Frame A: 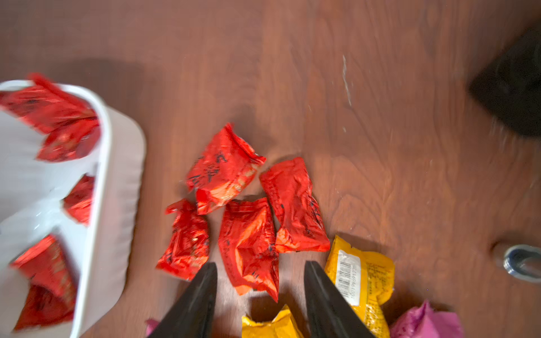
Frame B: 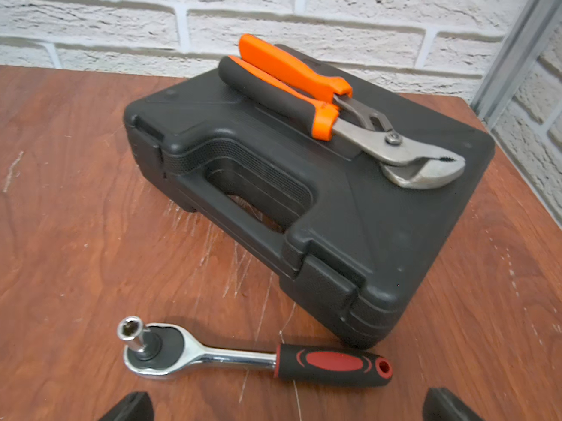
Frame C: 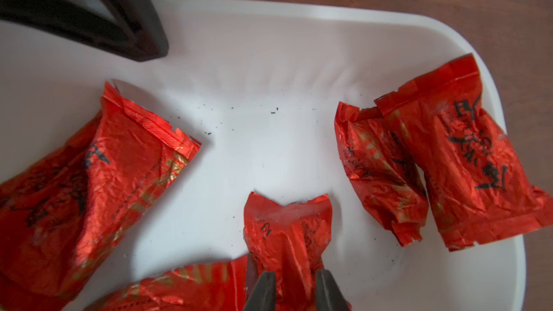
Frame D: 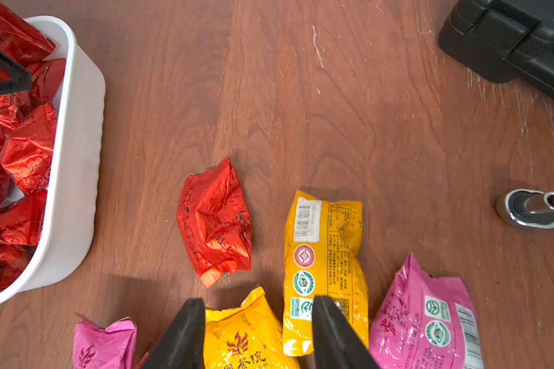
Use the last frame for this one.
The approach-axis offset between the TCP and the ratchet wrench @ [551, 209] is 0.08 meters.
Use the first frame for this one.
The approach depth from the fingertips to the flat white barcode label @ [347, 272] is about 0.05 meters.
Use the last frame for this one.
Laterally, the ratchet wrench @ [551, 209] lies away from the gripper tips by 0.19 meters to the right.
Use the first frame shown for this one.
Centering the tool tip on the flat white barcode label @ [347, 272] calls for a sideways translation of 0.08 meters to the right.
